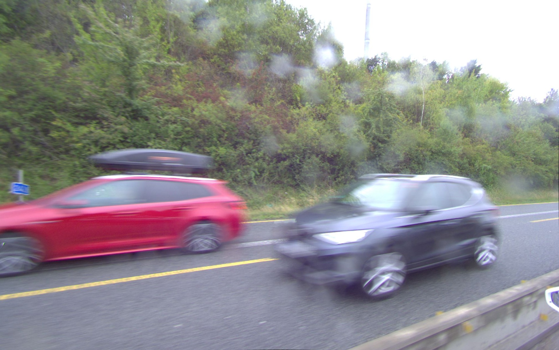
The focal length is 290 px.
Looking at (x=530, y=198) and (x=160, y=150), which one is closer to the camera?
(x=160, y=150)

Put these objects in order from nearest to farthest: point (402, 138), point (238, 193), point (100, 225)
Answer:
1. point (100, 225)
2. point (238, 193)
3. point (402, 138)

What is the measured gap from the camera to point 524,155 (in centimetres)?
2790

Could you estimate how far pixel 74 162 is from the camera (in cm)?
972

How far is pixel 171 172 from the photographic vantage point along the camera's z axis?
1164cm

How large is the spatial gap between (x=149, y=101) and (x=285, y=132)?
7.35m

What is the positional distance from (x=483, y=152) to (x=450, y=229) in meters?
24.6

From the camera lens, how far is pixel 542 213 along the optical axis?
12.4 m

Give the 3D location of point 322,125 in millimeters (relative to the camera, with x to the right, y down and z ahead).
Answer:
(2439, -2970, 17206)

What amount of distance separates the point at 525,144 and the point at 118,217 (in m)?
36.3

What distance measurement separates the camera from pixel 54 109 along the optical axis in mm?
10038

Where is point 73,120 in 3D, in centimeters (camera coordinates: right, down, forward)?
(-781, -205, 1076)

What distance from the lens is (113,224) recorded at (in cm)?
463

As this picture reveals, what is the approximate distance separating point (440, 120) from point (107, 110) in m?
20.9

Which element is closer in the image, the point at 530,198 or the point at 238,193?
the point at 238,193

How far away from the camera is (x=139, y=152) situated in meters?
11.1

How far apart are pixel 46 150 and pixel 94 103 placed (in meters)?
2.26

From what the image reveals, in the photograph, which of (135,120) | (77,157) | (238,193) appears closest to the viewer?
(238,193)

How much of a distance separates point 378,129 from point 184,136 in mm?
10757

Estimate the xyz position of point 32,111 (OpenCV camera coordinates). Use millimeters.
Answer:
(-8300, -2099, 9548)

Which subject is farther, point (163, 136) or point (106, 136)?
point (163, 136)

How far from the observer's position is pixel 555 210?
45.8 ft

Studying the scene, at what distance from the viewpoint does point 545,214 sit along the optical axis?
1219cm
